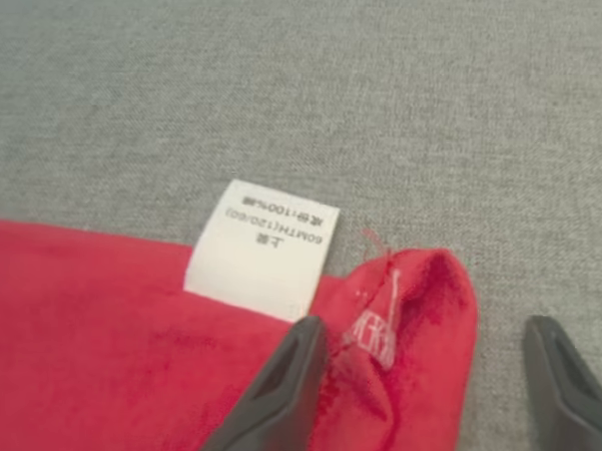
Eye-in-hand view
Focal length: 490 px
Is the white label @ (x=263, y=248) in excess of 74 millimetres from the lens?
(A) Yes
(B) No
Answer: (A)
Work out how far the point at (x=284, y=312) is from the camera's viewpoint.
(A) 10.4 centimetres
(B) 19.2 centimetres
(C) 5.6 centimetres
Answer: (A)
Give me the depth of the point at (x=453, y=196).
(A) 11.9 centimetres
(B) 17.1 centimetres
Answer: (A)
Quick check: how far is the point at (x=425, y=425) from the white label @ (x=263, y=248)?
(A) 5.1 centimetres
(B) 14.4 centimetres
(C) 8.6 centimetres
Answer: (A)
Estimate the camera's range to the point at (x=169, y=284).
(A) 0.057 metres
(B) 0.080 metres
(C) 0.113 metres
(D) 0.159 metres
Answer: (C)
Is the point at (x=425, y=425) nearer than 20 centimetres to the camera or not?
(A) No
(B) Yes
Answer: (B)
